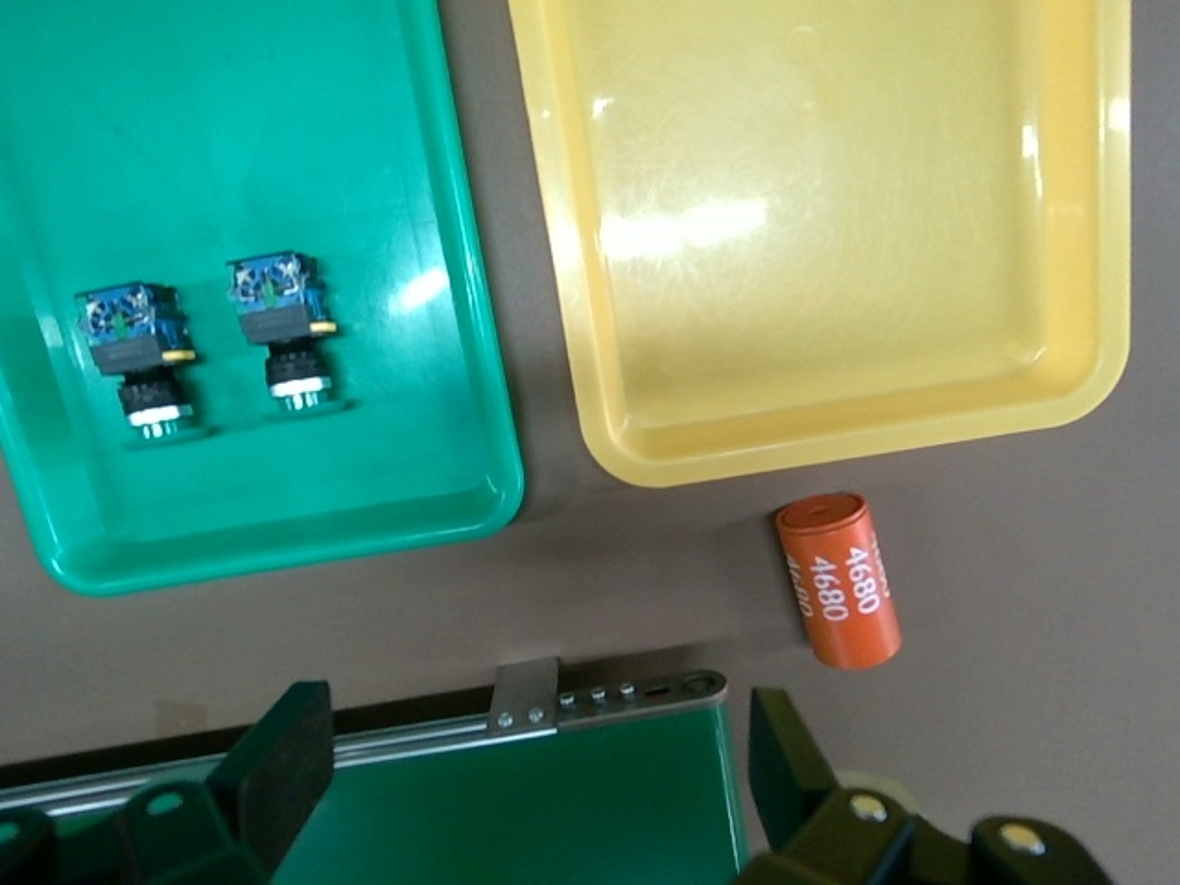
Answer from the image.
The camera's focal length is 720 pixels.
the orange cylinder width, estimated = 45 millimetres
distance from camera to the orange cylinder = 347 millimetres
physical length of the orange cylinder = 88 millimetres
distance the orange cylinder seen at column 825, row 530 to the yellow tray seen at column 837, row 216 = 154 millimetres
